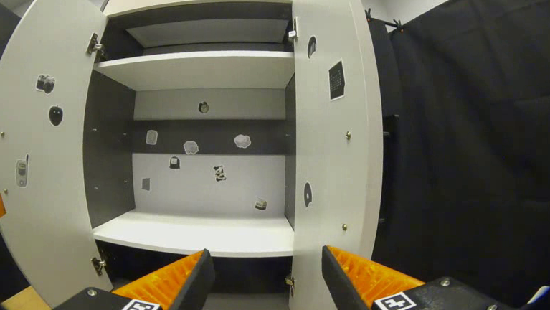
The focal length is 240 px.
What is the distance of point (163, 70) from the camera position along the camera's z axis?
1.607 feet

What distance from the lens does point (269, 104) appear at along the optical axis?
70.9 cm

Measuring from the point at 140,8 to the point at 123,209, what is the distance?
656 mm

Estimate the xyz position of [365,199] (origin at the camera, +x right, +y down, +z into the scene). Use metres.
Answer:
(0.075, 0.042, 0.175)

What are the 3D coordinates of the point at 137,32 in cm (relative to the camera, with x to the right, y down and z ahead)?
(-42.0, -42.3, 51.0)

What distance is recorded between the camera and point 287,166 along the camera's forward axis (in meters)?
0.669

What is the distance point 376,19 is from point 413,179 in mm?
1021

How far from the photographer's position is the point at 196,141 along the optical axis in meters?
0.680

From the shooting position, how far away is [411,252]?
0.835 m

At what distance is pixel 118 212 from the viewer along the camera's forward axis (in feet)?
1.768

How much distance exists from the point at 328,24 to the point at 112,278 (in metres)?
0.803

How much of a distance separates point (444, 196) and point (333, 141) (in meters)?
0.863

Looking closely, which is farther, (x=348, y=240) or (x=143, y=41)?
(x=143, y=41)

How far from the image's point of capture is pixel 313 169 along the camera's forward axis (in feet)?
1.053

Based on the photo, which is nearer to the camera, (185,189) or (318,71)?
(318,71)

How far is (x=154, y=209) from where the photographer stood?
659 millimetres

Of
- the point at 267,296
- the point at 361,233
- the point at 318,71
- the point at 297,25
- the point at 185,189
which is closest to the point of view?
the point at 361,233

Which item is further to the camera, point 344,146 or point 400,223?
point 400,223

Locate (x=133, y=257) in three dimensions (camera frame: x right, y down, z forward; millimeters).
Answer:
(-473, 407, 597)

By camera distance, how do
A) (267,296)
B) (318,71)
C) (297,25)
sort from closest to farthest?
1. (318,71)
2. (297,25)
3. (267,296)

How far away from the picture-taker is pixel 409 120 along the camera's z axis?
0.949 m

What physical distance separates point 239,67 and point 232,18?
0.191 metres

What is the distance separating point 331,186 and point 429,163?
861mm
